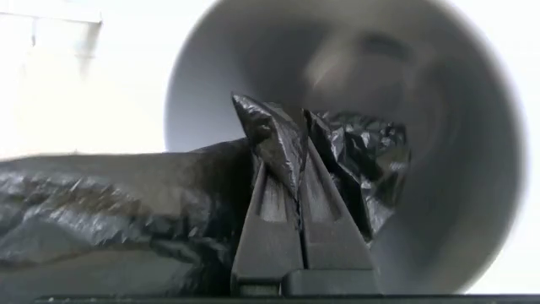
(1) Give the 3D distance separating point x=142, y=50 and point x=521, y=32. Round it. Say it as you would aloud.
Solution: twenty-three inches
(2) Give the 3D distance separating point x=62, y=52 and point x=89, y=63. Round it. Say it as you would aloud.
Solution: four inches
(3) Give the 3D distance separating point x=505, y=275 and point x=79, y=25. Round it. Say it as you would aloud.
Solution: thirty-four inches
